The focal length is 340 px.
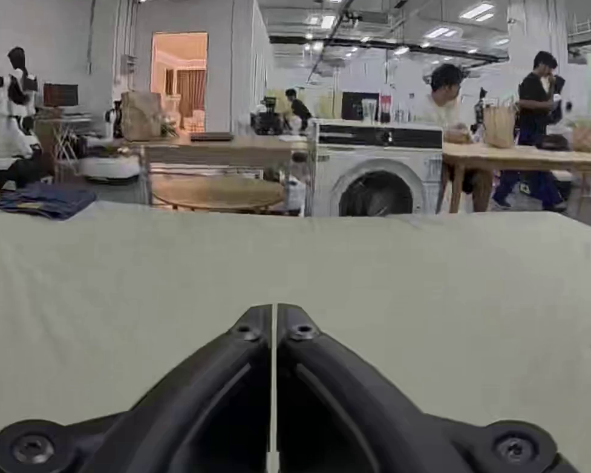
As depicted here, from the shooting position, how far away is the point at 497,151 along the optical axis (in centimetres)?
161.4

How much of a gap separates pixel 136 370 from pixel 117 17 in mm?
6413

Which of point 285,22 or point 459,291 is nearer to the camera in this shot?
point 459,291

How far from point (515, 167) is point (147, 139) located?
5.794 ft

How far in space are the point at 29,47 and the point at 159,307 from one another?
5.51 metres

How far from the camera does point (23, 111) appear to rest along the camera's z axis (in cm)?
267.6

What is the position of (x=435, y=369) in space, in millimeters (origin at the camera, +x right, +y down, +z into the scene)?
(183, 181, 420)

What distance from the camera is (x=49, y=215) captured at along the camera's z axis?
79.6 cm

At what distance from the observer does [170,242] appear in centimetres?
78.4

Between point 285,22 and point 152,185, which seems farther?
point 285,22

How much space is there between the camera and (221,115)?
592.3 cm

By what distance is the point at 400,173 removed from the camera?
1460 mm

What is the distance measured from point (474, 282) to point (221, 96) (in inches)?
237.83

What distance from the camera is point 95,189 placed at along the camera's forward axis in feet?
11.03

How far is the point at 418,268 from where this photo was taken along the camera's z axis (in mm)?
715

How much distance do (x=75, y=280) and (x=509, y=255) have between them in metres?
0.94

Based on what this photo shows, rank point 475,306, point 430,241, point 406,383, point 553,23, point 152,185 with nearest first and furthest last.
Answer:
1. point 406,383
2. point 475,306
3. point 430,241
4. point 152,185
5. point 553,23

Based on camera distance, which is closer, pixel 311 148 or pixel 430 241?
pixel 430 241

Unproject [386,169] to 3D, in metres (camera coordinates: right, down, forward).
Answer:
(0.397, -0.281, 1.449)

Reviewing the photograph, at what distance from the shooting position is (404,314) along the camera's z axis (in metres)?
0.55

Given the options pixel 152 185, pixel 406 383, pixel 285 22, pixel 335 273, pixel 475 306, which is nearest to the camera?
pixel 406 383

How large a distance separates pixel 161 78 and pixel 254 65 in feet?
6.35

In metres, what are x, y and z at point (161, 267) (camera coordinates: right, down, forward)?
(-0.260, 0.068, 0.650)
